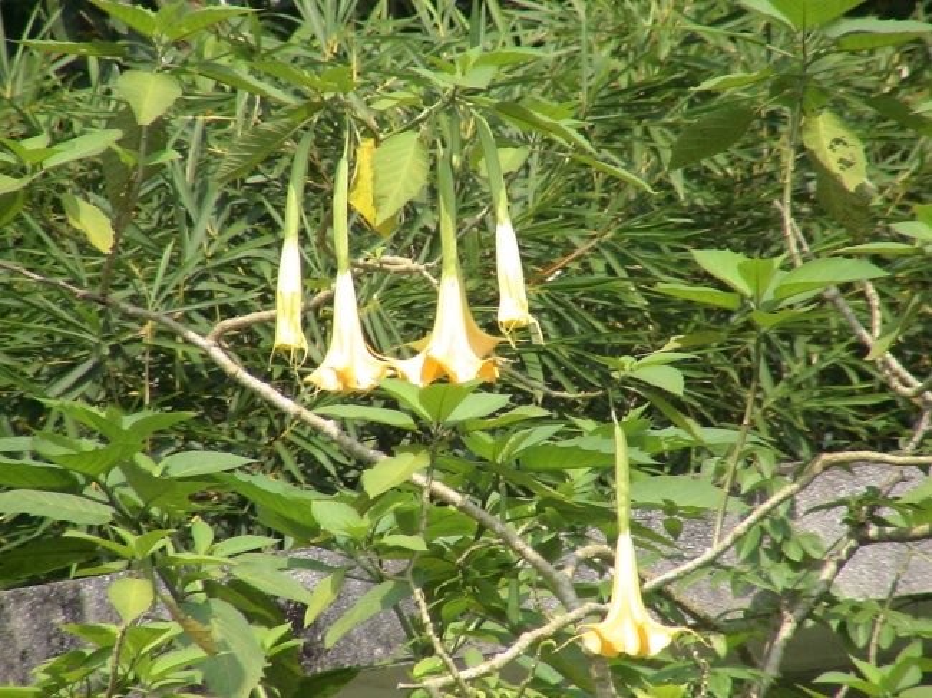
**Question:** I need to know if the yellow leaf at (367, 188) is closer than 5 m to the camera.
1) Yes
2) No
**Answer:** 1

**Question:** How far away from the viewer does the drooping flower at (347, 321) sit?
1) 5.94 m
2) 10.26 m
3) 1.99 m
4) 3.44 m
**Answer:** 3

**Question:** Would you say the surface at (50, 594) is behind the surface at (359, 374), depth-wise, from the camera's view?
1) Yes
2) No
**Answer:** 1

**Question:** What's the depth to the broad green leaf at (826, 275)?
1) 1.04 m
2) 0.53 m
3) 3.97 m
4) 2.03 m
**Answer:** 4

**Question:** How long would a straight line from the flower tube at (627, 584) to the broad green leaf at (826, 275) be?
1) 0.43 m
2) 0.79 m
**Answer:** 1

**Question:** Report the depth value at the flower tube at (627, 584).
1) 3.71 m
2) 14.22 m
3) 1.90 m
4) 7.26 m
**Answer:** 3

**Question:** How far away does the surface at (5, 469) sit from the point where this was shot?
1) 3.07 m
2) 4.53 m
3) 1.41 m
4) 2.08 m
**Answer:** 4

